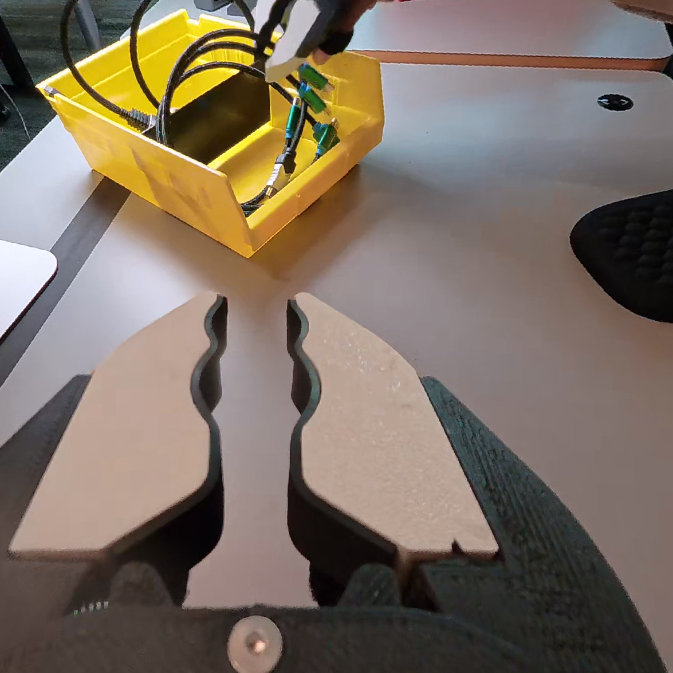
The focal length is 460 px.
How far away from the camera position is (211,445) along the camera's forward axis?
76 millimetres

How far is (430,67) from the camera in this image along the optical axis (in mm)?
638

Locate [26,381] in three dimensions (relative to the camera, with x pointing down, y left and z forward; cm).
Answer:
(3.8, 26.2, 34.9)

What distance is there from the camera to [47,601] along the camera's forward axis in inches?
2.05

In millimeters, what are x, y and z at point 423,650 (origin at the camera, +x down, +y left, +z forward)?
(34, -9, 52)

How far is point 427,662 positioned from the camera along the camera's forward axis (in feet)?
0.17

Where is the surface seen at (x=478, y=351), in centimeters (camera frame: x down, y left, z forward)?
(1.1, -10.4, 38.3)

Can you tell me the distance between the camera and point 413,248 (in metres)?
0.45

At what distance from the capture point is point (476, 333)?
0.39 m

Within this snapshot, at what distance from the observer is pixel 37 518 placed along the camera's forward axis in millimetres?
60

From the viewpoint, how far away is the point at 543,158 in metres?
0.52

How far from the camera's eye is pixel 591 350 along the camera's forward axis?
0.39 metres
